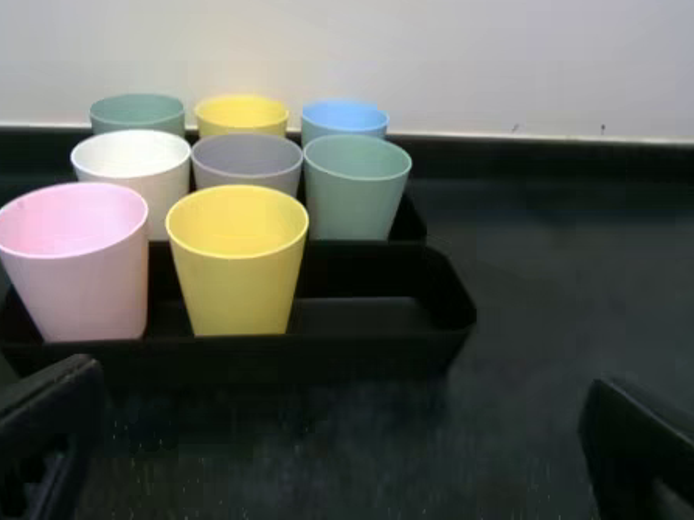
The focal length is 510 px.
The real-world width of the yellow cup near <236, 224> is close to 6.3 cm.
